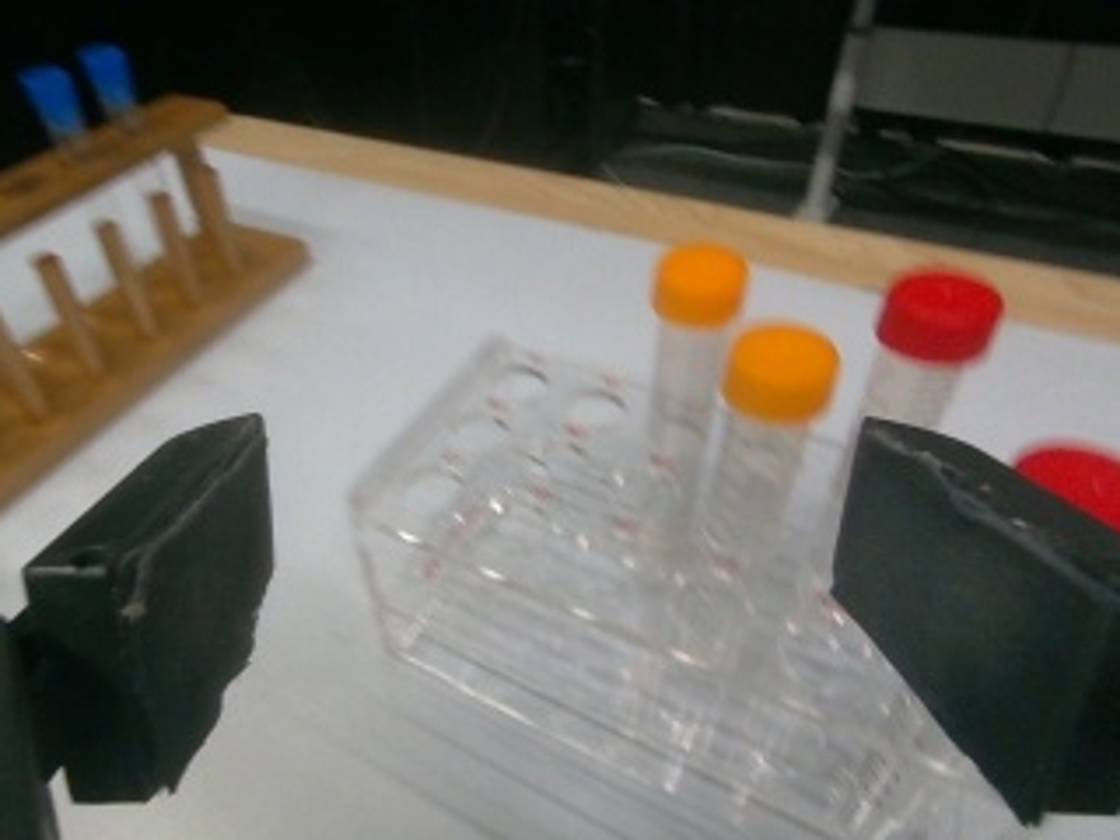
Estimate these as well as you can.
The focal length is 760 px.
camera proximity the blue cap seen at [43, 78] vs the orange cap seen at [705, 271]	The orange cap.
the orange cap seen at [705, 271] measured width	19 mm.
3D distance between the blue cap seen at [43, 78] and the orange cap seen at [705, 271]	281 mm.
